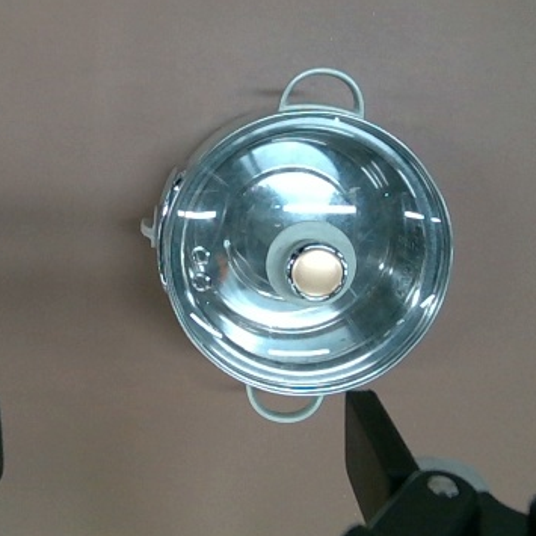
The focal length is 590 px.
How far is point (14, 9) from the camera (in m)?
0.595
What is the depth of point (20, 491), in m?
0.645
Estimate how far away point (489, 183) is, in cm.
61.2
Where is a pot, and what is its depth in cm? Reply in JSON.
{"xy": [301, 236], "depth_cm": 45.8}
